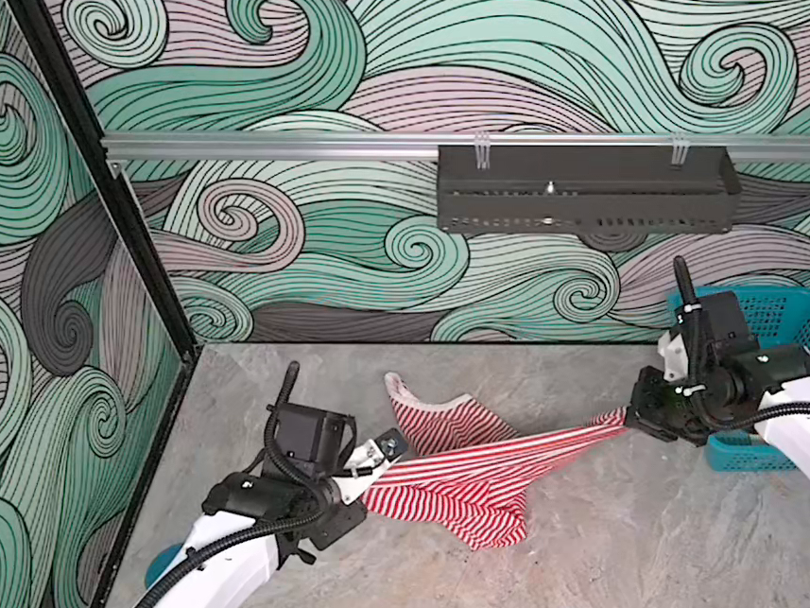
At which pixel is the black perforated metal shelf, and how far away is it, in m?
(679, 186), 0.970 m
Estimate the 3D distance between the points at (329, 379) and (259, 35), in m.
0.532
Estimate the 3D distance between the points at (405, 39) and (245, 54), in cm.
20.5
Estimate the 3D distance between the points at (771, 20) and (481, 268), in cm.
53.4
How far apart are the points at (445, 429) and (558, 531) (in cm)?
24.1
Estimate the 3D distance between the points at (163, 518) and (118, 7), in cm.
67.7
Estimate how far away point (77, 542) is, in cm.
95.3
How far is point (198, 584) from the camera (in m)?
0.502
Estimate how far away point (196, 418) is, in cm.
113.3
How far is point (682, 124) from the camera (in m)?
0.961
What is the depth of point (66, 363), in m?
0.930
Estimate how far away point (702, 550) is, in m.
0.975
